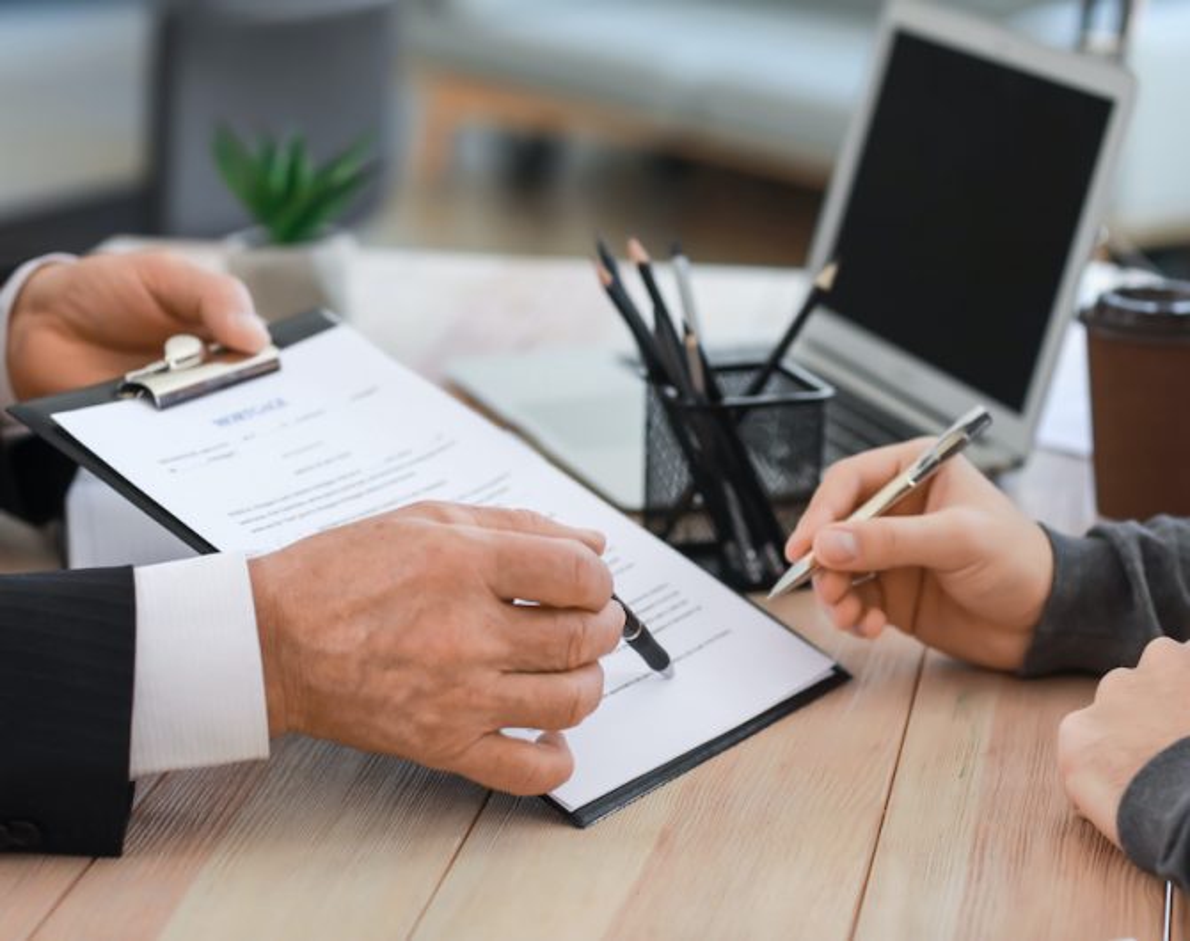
Prompt: Report the depth value at the white dress shirt cuff located at <196, 668>.
1) 4 feet 2) 1 foot 3) 3 feet 4) 2 feet
Response: 1

Prompt: Estimate the distance between the camera and the pencil located at <718, 441>.
1) 7 feet 2) 4 feet
Response: 2

Prompt: Could you estimate how far the silver pen located at <897, 487> is from the camera?
1) 4 feet 2) 8 feet
Response: 1

